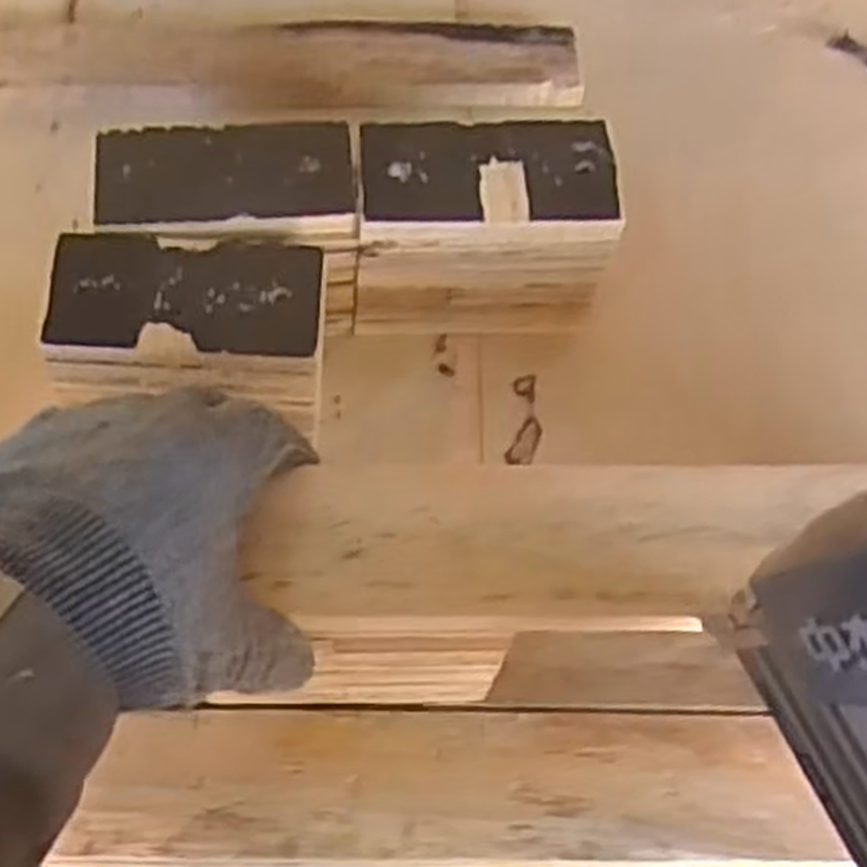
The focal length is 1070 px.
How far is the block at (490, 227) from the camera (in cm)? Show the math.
Edge pixels: (360, 225), (624, 225)
Physical size: about 12.8 cm
Size in pixels = 624 - 360 = 264 px
Distance from the camera = focal length * physical size / size in pixels = 1070 * 12.8 / 264 = 51.9 cm
